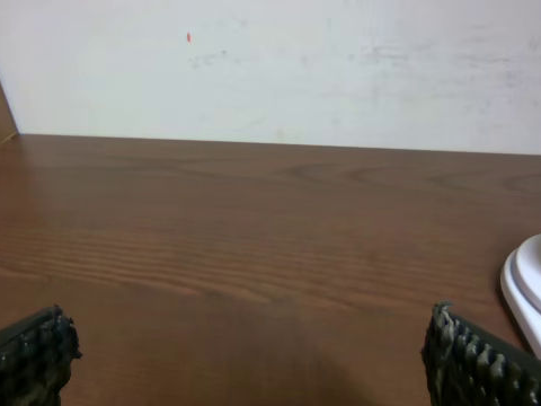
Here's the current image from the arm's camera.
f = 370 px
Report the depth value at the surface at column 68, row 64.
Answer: ~59.1 centimetres
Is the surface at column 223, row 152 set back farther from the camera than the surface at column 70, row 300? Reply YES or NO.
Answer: YES
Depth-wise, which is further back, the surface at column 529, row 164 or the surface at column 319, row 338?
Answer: The surface at column 529, row 164
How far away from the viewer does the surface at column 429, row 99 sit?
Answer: ~56.0 centimetres
